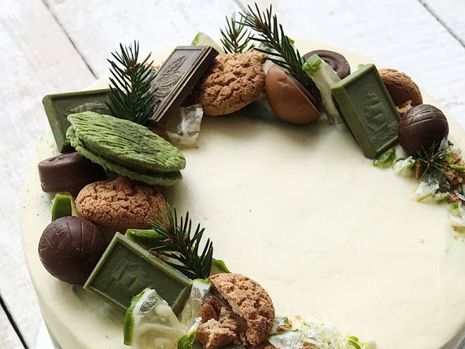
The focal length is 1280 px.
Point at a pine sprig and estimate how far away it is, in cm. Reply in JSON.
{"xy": [278, 45], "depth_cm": 52.4}
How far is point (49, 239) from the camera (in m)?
0.46
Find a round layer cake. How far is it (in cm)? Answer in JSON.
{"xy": [305, 270], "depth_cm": 48.4}
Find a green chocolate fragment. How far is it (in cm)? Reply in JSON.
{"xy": [135, 276], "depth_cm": 46.3}
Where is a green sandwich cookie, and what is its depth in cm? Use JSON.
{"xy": [126, 148], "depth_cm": 47.7}
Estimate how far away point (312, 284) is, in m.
0.48
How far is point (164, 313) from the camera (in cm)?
45.7
